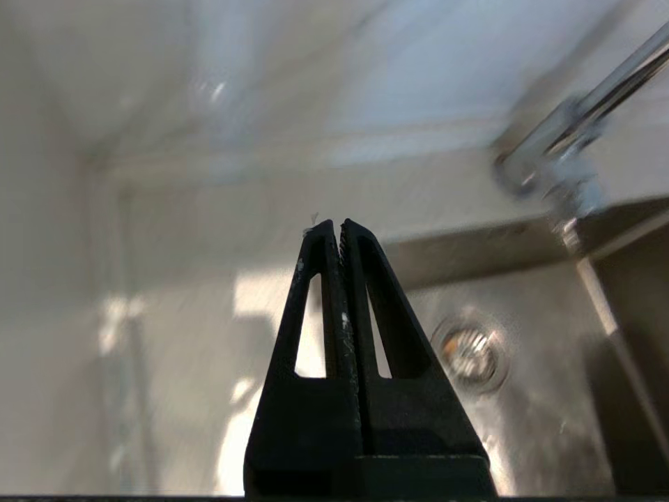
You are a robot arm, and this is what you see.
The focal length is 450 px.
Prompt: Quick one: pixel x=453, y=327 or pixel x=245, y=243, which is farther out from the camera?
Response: pixel x=453, y=327

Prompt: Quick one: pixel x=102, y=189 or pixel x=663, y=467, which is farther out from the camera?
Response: pixel x=663, y=467

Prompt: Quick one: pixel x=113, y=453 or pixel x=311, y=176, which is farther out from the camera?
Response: pixel x=311, y=176

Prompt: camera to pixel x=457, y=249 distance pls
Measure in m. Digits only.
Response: 0.526

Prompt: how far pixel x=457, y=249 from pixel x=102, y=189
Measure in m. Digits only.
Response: 0.373

